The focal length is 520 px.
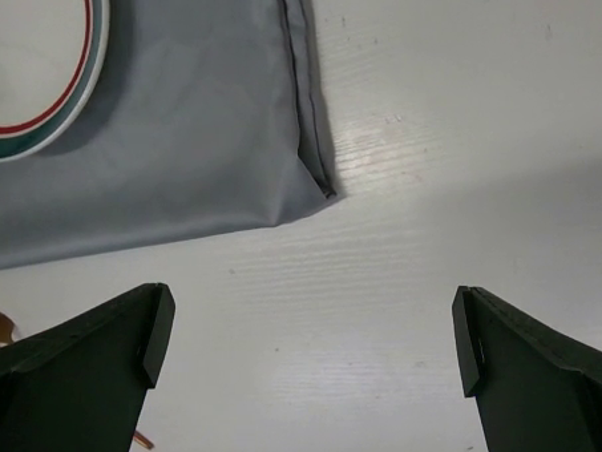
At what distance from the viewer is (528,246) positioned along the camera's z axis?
0.288 meters

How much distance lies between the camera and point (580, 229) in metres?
0.276

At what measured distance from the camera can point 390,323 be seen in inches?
12.92

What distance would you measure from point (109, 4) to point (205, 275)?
0.649 feet

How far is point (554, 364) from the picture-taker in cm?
8.6

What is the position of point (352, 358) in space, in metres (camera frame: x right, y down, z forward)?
(0.034, 0.087, 0.343)

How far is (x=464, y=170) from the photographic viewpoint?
0.967 ft

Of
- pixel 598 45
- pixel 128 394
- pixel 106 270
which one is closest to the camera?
pixel 128 394

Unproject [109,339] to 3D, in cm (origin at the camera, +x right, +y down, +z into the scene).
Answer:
(-4.3, 2.5, 11.8)

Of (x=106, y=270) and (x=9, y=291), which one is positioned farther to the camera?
(x=9, y=291)

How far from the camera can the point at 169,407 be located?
0.410m

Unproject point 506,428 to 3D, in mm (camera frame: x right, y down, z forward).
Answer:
(45, 44, 109)

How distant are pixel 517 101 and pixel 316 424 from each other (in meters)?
0.247

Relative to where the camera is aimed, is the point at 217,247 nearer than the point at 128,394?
No

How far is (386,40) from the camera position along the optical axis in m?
0.299

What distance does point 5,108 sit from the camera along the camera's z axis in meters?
0.409

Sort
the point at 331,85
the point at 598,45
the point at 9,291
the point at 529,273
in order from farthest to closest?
the point at 9,291 > the point at 331,85 > the point at 529,273 > the point at 598,45

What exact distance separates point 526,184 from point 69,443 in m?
0.257

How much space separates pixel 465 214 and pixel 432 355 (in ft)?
0.300

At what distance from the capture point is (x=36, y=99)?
398 millimetres

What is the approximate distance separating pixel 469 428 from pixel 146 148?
0.285 meters

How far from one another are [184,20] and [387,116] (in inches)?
5.88

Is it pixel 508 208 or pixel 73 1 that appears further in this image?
pixel 73 1
